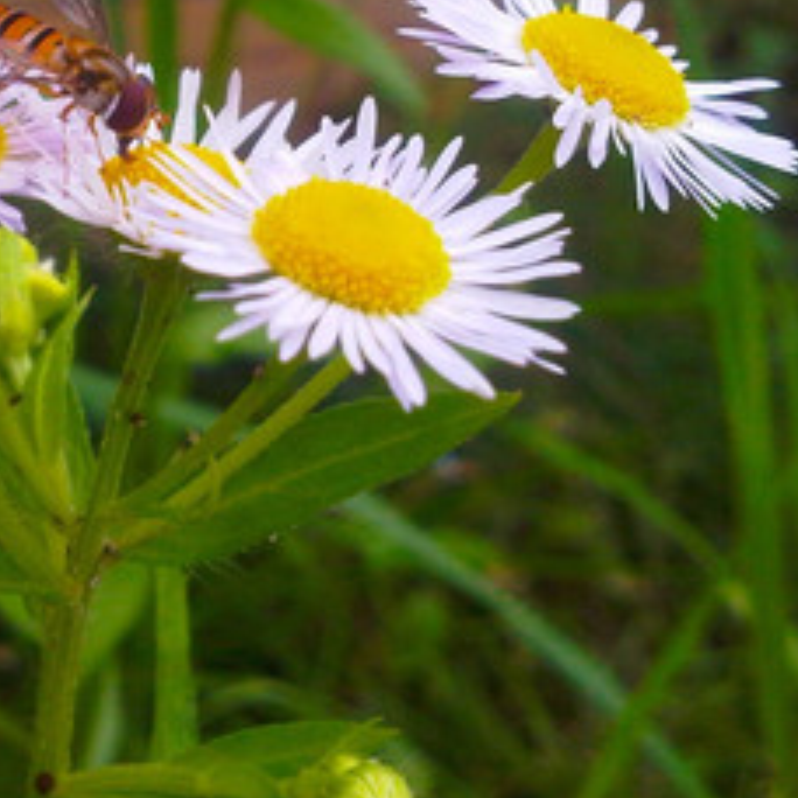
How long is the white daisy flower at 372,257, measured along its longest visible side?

1.9 centimeters

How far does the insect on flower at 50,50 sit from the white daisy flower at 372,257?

2.1 centimeters

